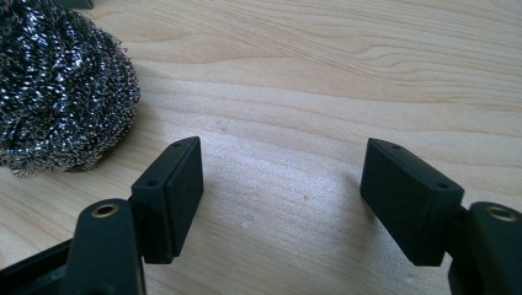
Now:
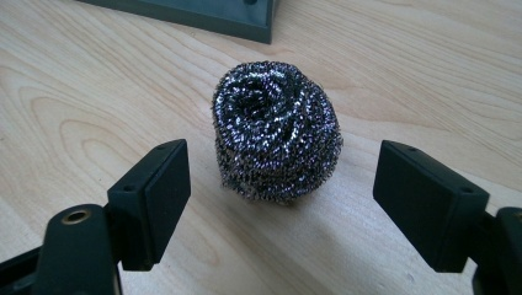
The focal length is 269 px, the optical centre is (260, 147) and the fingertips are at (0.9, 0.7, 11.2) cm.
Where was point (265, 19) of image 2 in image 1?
out of view
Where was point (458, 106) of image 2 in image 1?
[300, 32]
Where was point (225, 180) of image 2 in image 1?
out of view
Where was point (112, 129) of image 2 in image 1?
out of view
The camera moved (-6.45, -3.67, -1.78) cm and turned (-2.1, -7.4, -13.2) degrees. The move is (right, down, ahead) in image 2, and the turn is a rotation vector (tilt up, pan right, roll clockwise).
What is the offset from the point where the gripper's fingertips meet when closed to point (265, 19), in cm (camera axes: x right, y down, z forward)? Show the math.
In image 1: out of view, so can't triangulate
Estimated depth: about 17.6 cm
Right of the camera = (x - centre x) * depth / focal length = (265 - 260) * 17.6 / 269 = 0.3 cm
Down from the camera = (y - centre y) * depth / focal length = (19 - 147) * 17.6 / 269 = -8.4 cm
Offset = (right, down, depth) - fingertips = (0.3, -8.4, 17.6) - (0.9, 0.7, 11.2) = (-0.6, -9.1, 6.4) cm
Between the fingers? no
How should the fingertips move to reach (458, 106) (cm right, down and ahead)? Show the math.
In image 1: (300, 32)
Lens distortion: small
Without the rotation = (300, 32) rotated by (2.1, 7.4, 13.2) degrees = (365, 33)
Disparity in x = 365 - 458 = -93 px
Pixels from centre = 365 - 260 = 105 px
Depth = (focal length * move right - pixels from centre * move ahead) / disparity = (269 * (-6.45) - 105 * (-1.78)) / (-93) = (-1735.05 - (-186.9)) / (-93) = -1548.15 / (-93) = 16.6 cm
Right of the camera: about 12.4 cm
Down from the camera: about -2.6 cm
Offset = (right, down, depth) - fingertips = (12.4, -2.6, 16.6) - (0.9, 0.7, 11.2) = (11.5, -3.3, 5.4) cm
Between the fingers? no
